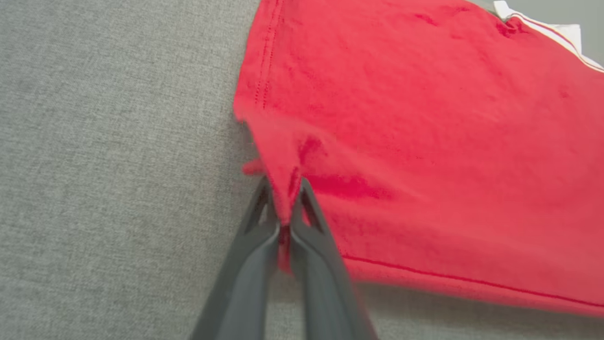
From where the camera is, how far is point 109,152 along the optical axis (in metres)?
0.139

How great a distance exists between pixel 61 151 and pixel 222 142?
0.073 metres

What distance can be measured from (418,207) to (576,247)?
0.373ft

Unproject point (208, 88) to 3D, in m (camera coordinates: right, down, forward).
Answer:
(-0.052, -0.046, 0.173)

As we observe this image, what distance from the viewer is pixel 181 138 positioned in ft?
0.504

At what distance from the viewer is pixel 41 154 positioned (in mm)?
129

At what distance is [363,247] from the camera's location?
0.154m

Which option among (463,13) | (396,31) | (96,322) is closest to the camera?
(96,322)

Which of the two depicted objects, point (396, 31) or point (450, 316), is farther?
point (396, 31)

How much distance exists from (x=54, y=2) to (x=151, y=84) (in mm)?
86

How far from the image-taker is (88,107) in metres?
0.145

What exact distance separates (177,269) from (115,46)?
130mm

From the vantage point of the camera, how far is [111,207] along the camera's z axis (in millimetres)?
129

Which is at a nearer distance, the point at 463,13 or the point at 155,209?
the point at 155,209

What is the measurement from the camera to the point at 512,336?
17.1cm

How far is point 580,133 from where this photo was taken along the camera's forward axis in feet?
0.894

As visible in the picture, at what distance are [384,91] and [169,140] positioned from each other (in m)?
0.148

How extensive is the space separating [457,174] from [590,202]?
0.114 m

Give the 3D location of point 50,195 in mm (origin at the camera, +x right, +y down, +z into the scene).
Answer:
(-107, 11, 123)

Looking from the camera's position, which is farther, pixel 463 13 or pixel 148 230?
pixel 463 13

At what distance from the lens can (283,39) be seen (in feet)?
0.709

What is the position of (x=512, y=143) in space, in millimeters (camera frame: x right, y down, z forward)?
(151, -19, 238)

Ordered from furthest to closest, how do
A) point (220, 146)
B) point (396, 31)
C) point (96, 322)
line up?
1. point (396, 31)
2. point (220, 146)
3. point (96, 322)
